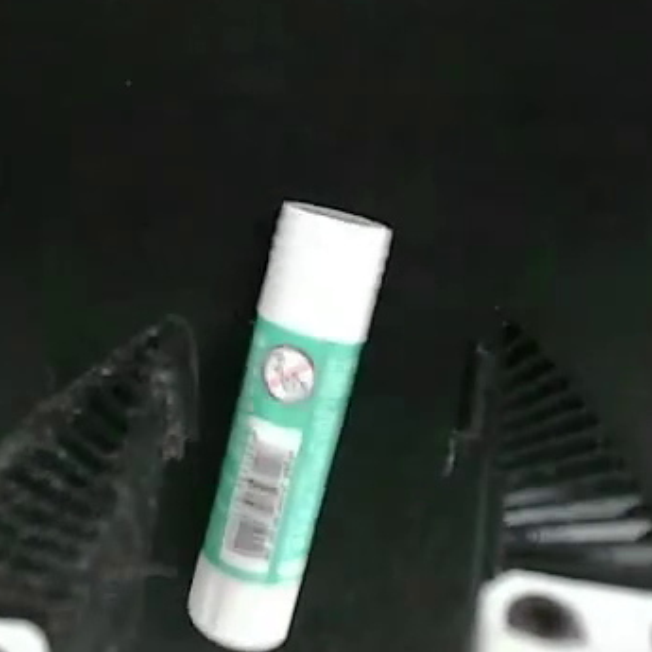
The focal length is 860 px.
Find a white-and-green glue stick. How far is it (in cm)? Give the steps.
Pixel: (295, 445)
Opposite edges: (229, 649), (338, 213)
Span in pixels = √((338 − 229)² + (649 − 213)²) = 449 px
Physical span ≈ 8.7 cm
Depth = focal length × physical span ÷ span in pixels = 860 × 8.7 ÷ 449 = 16.7 cm
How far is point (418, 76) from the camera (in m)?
0.168
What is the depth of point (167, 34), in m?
0.153
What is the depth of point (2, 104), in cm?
14.7
